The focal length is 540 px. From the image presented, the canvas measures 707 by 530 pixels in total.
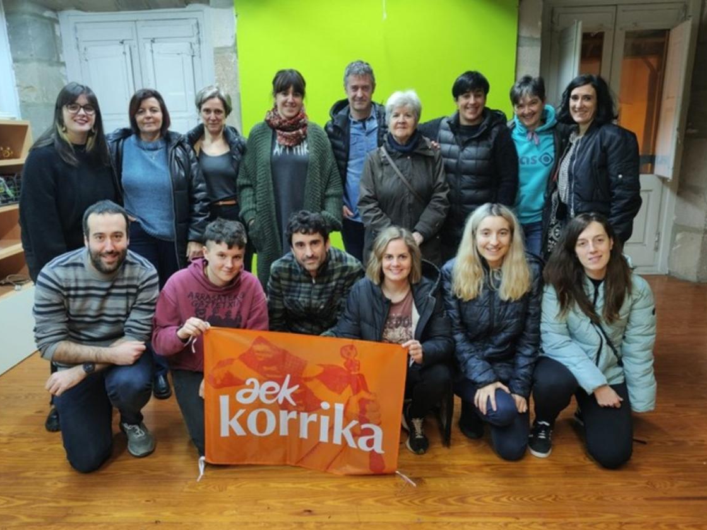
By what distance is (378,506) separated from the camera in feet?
6.54

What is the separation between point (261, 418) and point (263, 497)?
290 mm

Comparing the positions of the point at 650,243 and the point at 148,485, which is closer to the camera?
the point at 148,485

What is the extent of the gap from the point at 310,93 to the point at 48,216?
7.77ft

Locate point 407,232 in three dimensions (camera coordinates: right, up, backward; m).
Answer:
(0.23, 0.14, -2.29)

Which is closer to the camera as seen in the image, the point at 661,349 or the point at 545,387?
the point at 545,387

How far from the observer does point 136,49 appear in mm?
4557

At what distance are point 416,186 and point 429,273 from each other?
51 cm

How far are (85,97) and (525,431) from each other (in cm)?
242

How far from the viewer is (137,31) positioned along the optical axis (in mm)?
4534

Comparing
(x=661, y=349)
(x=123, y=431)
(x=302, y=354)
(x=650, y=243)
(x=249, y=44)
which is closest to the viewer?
(x=302, y=354)

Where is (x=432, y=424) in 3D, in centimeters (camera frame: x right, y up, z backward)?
(38, -77, -256)

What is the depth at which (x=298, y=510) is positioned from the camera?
198cm

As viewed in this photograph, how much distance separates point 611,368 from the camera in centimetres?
234

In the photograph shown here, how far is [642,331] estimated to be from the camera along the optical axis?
7.56 feet

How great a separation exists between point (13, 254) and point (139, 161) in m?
1.80

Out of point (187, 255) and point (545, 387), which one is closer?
point (545, 387)

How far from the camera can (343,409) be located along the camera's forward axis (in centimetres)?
207

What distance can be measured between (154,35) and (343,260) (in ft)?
10.6

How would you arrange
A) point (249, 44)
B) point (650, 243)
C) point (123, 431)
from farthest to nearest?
point (650, 243) > point (249, 44) > point (123, 431)

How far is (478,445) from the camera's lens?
2.39 metres

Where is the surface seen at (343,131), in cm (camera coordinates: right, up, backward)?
(-5, 75, -302)

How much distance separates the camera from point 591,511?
1954 mm
